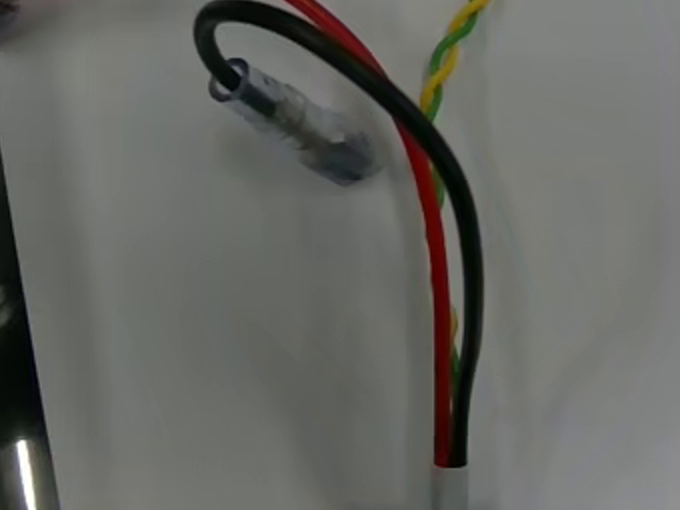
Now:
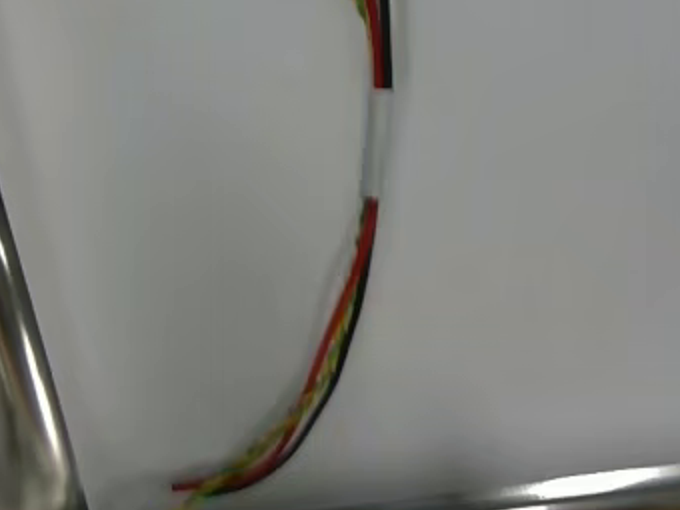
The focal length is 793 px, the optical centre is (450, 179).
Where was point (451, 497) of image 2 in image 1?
out of view
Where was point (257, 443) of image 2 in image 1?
out of view
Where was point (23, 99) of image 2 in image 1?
[111, 395]
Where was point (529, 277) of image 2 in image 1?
out of view
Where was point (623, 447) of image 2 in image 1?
out of view
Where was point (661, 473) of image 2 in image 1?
out of view
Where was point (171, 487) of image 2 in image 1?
out of view
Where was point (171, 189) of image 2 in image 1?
out of view
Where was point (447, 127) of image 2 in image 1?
out of view
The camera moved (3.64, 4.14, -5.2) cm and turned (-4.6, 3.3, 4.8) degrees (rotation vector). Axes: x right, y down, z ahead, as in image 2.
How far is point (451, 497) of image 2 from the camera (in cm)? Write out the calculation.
In image 1: out of view, so can't triangulate
Depth by eye ≈ 20.0 cm
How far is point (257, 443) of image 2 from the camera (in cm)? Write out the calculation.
In image 1: out of view, so can't triangulate
Depth by eye ≈ 19.0 cm
